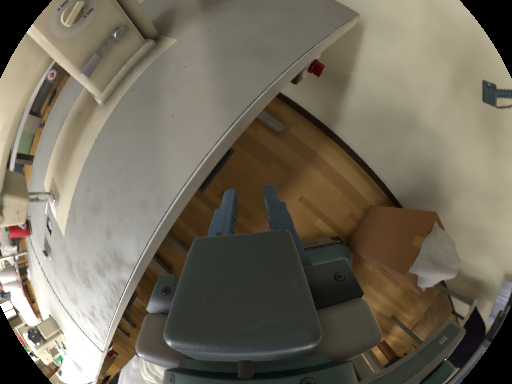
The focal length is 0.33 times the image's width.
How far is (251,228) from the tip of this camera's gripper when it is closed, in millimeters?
777

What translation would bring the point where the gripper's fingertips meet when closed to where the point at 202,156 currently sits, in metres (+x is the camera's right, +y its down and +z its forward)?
(-0.051, -0.040, 0.002)

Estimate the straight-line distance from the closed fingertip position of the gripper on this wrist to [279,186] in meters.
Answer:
0.764

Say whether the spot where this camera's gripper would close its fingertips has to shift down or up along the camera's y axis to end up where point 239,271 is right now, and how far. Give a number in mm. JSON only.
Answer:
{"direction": "down", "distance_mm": 16}

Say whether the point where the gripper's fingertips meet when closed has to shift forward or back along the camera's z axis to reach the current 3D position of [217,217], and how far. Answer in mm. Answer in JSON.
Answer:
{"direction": "back", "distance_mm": 49}

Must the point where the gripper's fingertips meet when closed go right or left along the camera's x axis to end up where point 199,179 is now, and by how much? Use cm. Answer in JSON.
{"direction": "left", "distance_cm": 6.1}

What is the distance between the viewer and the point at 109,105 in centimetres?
17.1

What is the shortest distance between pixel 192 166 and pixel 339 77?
2.131 ft

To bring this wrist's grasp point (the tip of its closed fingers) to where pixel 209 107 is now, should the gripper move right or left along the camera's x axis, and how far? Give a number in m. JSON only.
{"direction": "left", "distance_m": 0.047}

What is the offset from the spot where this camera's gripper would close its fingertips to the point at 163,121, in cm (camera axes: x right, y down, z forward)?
(-10.7, -8.8, 0.2)

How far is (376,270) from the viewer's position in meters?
0.914

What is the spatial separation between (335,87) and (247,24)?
539 mm

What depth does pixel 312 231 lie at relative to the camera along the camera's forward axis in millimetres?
918

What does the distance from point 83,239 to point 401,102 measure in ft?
2.945

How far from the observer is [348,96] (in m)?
0.544

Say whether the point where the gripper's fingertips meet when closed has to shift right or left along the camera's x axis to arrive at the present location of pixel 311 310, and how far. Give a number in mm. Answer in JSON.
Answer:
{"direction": "right", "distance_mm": 16}

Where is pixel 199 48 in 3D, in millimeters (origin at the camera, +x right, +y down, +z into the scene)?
(-82, -207, 171)

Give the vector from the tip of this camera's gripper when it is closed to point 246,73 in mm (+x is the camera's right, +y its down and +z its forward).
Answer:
(-6, -147, 2)

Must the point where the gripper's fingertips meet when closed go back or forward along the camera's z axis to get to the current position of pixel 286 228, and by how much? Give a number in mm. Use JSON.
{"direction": "back", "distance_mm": 69}

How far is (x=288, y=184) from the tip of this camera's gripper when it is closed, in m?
0.775
